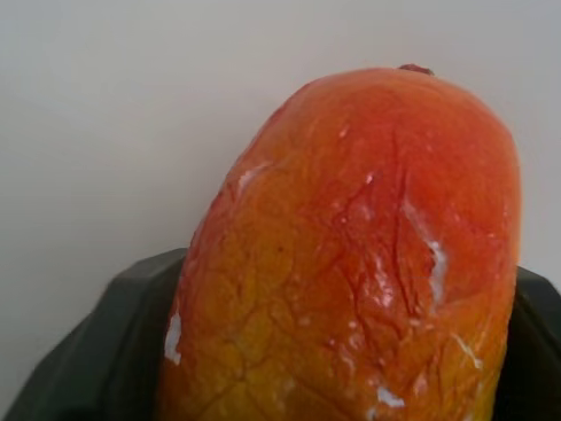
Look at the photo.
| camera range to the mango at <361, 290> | 57 mm |
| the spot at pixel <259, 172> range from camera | 65 mm |
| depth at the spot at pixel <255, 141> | 70 mm |
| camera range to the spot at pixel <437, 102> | 68 mm |
